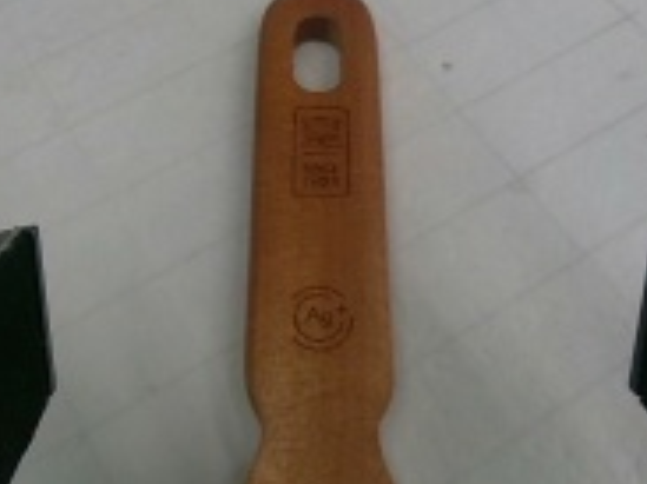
<question>Please tell me the depth of the spatula handle located at (319, 347) as seen from the camera. Report lengths in millimeters. Number only.</question>
<answer>129</answer>
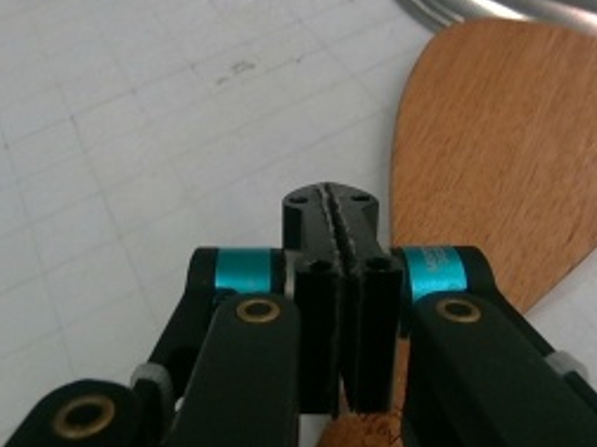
<question>Please tell me the depth of the spot at (373, 166) as seen from the camera. Report lengths in millimeters. Number only.</question>
<answer>161</answer>
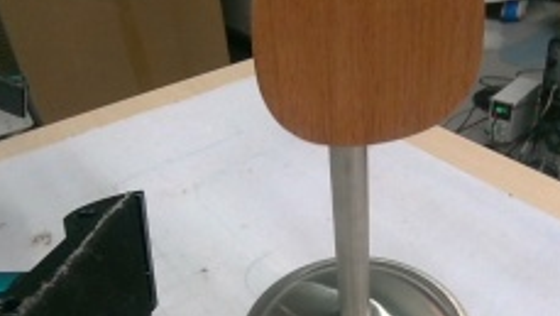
<question>Please tell me the depth of the spatula located at (365, 15) as seen from the camera. Report lengths in millimeters. Number only.</question>
<answer>194</answer>
